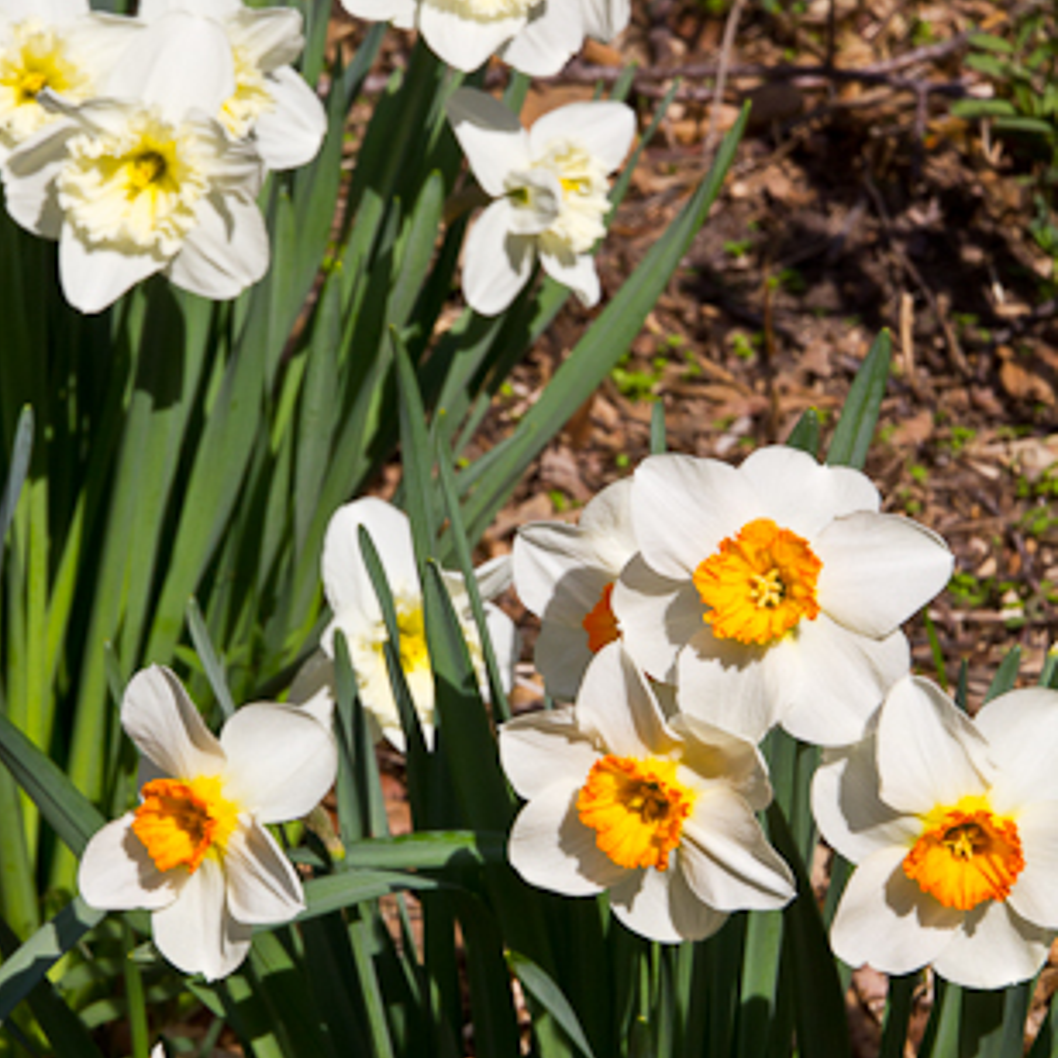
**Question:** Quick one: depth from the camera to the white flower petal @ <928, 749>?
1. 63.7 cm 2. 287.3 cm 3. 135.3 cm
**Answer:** 1.

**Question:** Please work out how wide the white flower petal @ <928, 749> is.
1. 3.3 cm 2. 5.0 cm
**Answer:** 1.

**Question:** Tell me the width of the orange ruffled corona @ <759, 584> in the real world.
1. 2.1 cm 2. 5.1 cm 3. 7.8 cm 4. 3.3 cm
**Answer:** 4.

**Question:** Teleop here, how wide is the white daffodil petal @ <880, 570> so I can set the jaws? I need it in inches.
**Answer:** 1.2 in

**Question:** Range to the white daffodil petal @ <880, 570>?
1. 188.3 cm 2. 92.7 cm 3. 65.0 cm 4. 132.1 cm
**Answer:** 3.

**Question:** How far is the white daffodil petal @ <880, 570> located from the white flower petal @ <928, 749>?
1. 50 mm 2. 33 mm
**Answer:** 1.

